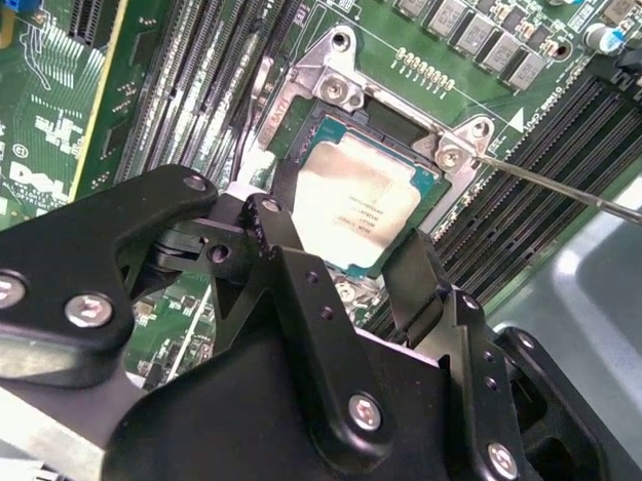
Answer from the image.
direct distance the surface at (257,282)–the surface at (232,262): 15 millimetres.
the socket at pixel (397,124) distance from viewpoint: 139 millimetres.
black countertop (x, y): Black countertop not visible.
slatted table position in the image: Not found.
